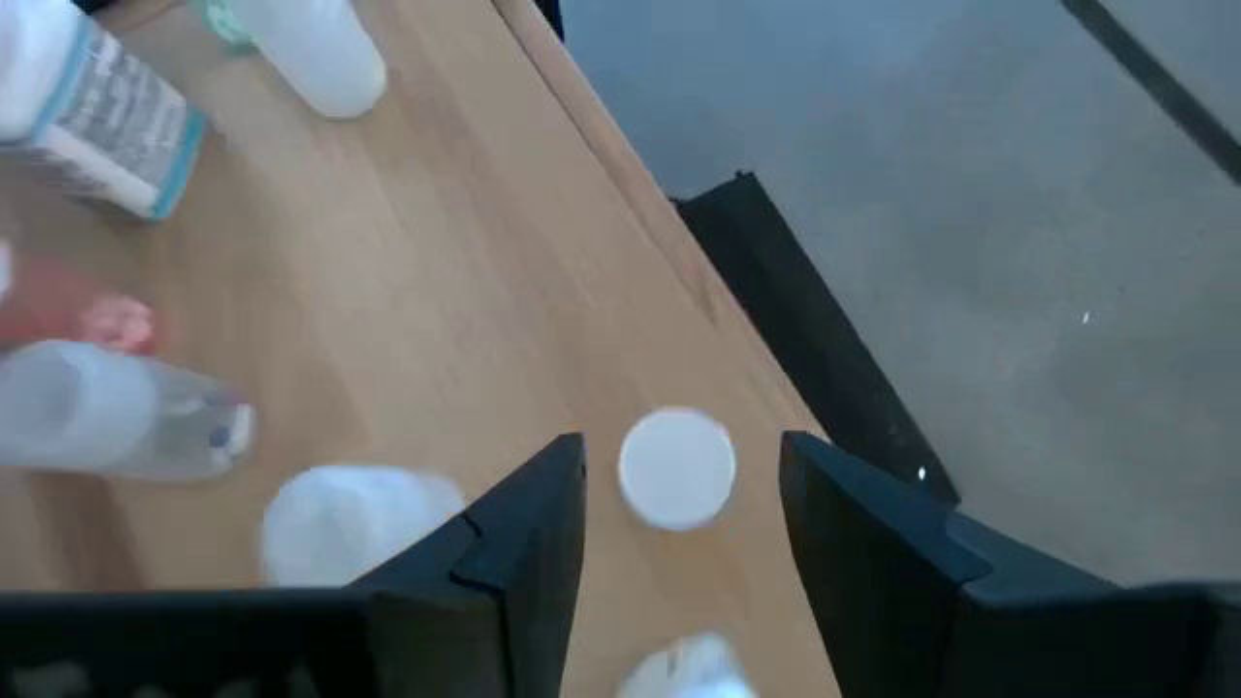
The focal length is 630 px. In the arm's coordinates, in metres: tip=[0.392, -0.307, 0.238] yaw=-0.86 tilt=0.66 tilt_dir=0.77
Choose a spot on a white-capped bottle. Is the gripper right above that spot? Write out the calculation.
White-capped bottle: at (677, 466)
Where the gripper would land: (682, 496)
Offset right in the picture ≈ -0.001 m
Offset up in the picture ≈ 0.009 m
Picture right, in the arm's axes = (cos(yaw), sin(yaw)) = (cos(-0.86), sin(-0.86)) = (0.652, -0.758)
Picture up, in the arm's axes = (-sin(yaw), cos(yaw)) = (0.758, 0.652)
Move = offset right × picture right + offset up × picture up = -0.001 × (0.652, -0.758) + 0.009 × (0.758, 0.652) = (0.006, 0.007) m
Target = tip + move = (0.392, -0.307) + (0.006, 0.007) = (0.398, -0.300) m
Distance to move = √(0.006² + 0.007²) = 0.009 m
Lined up (within 0.02 m)? 0.009 < 0.02, so yes
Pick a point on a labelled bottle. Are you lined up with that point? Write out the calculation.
Labelled bottle: at (97, 105)
Where the gripper would land: (682, 496)
Offset right in the picture ≈ -0.180 m
Offset up in the picture ≈ 0.114 m
Picture right, in the arm's axes = (cos(yaw), sin(yaw)) = (cos(-0.86), sin(-0.86)) = (0.652, -0.758)
Picture up, in the arm's axes = (-sin(yaw), cos(yaw)) = (0.758, 0.652)
Move = offset right × picture right + offset up × picture up = -0.180 × (0.652, -0.758) + 0.114 × (0.758, 0.652) = (-0.031, 0.211) m
Target = tip + move = (0.392, -0.307) + (-0.031, 0.211) = (0.361, -0.096) m
Distance to move = √((-0.031)² + 0.211²) = 0.213 m
Lined up (within 0.02 m)? 0.213 ≥ 0.02, so no
